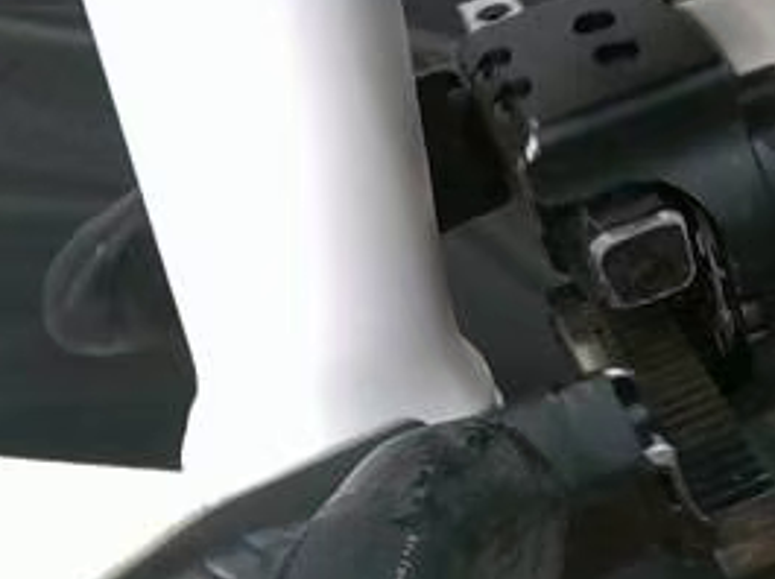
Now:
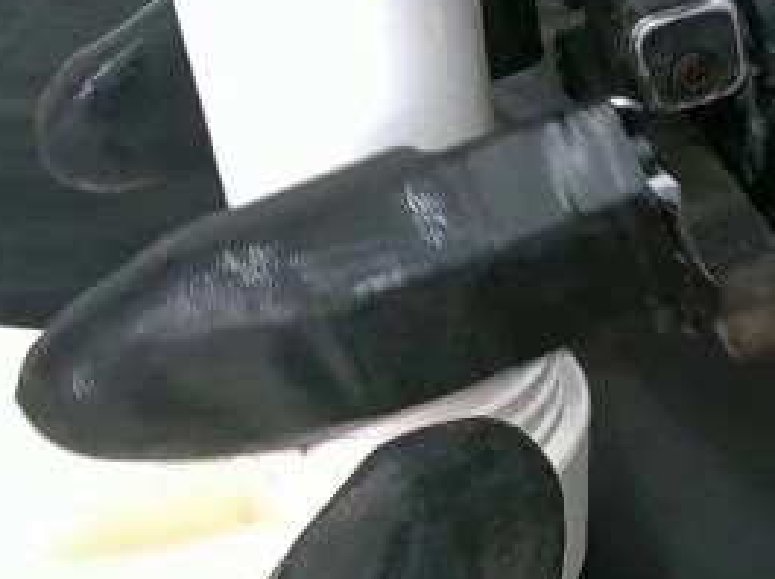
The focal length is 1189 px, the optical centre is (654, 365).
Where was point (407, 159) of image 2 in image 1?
moved
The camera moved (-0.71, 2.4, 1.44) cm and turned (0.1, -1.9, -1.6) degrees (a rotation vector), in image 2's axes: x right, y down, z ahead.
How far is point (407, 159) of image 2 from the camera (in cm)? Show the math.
In image 1: it moved, so can't triangulate
Depth by eye ≈ 12.3 cm
